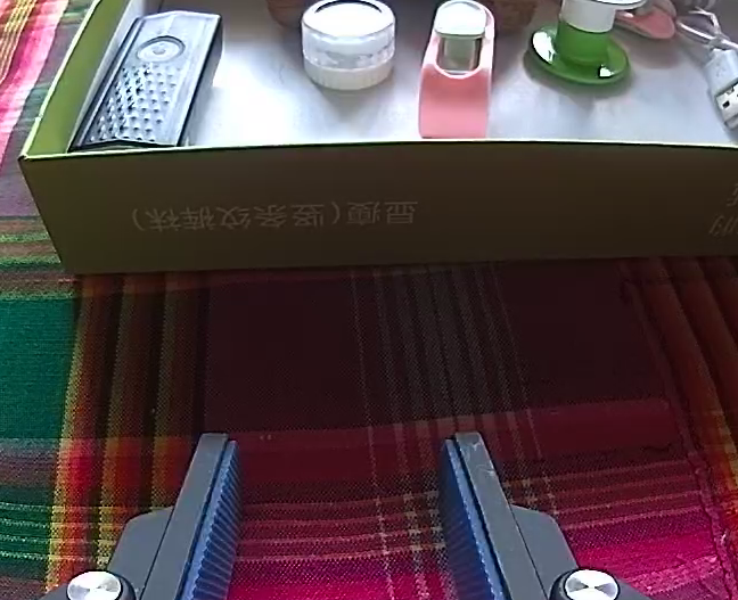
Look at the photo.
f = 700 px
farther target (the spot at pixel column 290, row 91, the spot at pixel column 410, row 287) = spot at pixel column 290, row 91
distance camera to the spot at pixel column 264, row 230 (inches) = 5.7
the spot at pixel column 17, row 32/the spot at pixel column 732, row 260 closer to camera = spot at pixel column 732, row 260
